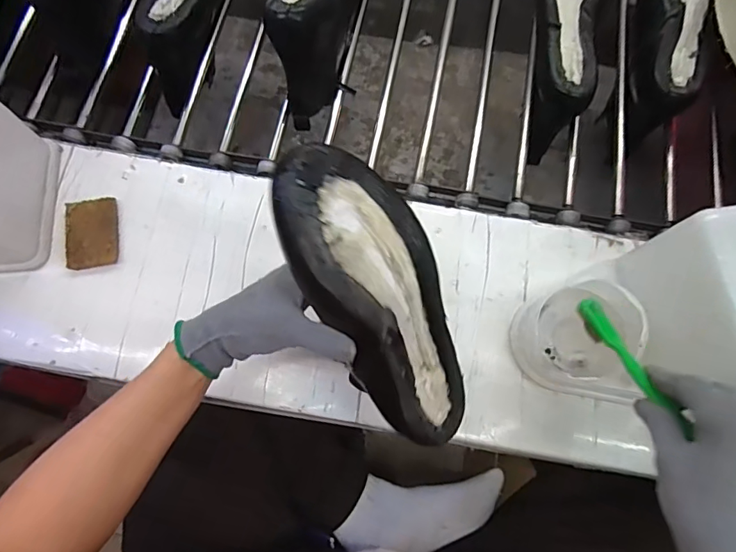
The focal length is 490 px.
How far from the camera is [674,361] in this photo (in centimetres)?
37.9

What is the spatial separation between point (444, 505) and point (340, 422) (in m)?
0.23

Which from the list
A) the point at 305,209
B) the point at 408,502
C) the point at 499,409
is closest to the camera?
the point at 305,209

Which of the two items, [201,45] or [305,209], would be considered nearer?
[305,209]

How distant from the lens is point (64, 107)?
0.58 meters

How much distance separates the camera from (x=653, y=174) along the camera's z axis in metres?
0.64

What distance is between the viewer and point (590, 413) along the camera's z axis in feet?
1.56

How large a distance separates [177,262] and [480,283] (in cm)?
31.0

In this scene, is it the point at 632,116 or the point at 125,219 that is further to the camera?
the point at 632,116

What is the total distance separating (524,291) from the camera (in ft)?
1.66

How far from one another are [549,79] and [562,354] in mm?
317

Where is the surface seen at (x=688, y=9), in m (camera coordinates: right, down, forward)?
(0.379, -0.314, 0.588)

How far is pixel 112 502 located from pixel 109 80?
49.9 centimetres

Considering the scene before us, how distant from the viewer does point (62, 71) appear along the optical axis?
590 millimetres

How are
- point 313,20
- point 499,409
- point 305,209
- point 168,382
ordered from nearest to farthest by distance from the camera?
point 305,209
point 168,382
point 499,409
point 313,20

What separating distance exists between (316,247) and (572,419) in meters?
0.33

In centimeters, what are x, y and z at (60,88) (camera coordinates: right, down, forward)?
(-37.4, -22.8, 58.7)

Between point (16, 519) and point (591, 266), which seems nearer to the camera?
point (16, 519)

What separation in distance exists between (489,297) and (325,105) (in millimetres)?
302

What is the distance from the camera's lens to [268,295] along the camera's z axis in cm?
35.9

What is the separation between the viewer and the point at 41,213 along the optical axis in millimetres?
487

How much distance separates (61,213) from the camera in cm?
49.8

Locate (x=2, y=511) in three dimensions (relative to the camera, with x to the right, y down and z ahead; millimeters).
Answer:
(-237, 153, 314)
